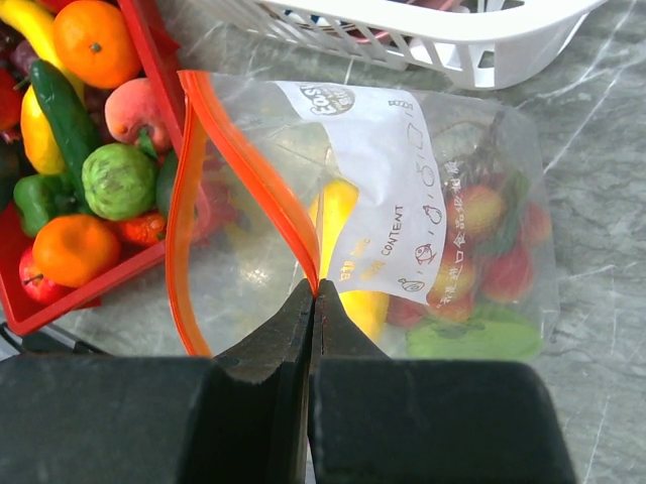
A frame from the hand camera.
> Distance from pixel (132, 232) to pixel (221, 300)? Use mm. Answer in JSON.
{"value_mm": 117}
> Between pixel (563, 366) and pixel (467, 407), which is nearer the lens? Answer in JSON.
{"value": "pixel (467, 407)"}
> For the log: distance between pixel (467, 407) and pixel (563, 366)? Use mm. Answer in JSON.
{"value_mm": 346}
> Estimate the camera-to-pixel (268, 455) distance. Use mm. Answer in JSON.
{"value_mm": 61}
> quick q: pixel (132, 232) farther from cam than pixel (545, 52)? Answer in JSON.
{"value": true}
